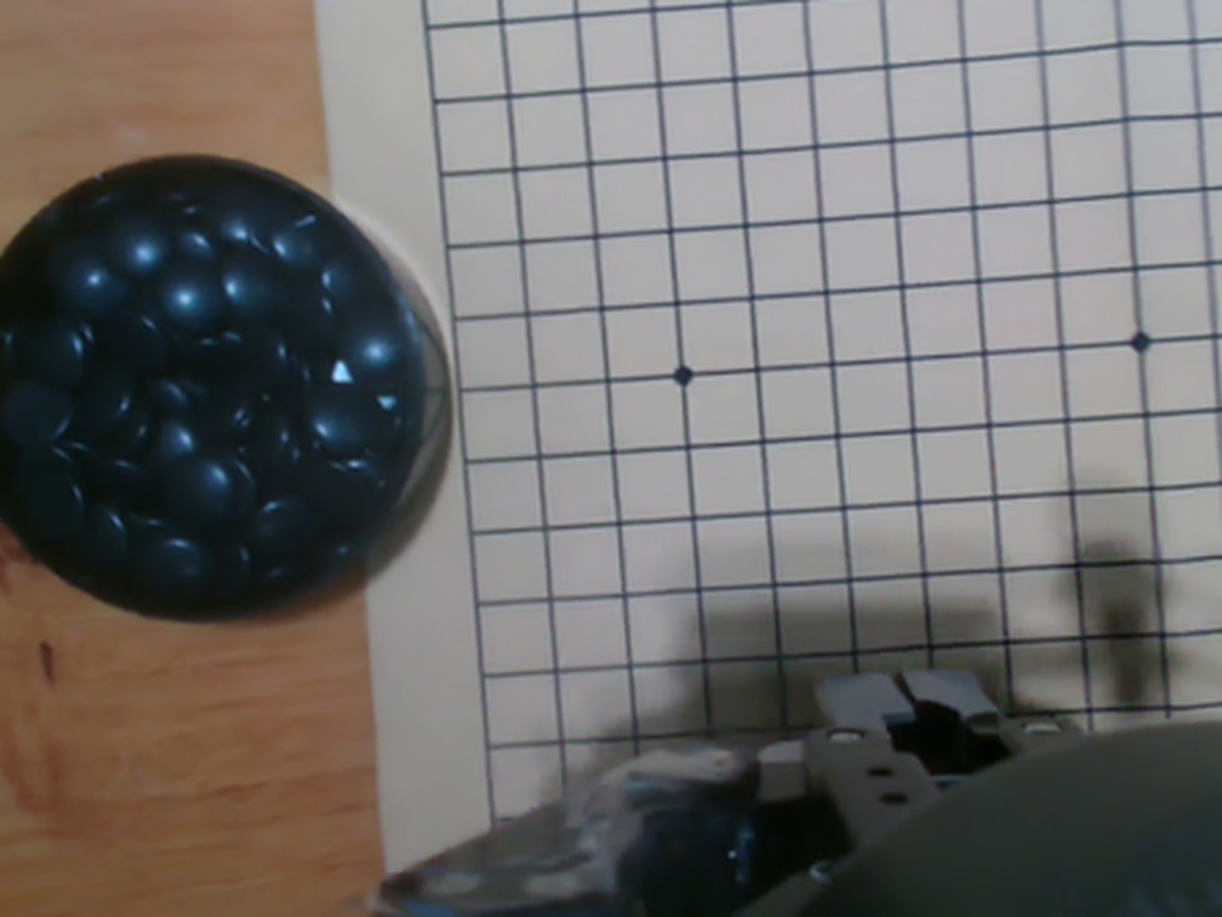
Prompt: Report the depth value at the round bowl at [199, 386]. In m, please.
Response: around 0.361 m

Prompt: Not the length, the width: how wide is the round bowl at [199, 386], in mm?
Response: around 133 mm

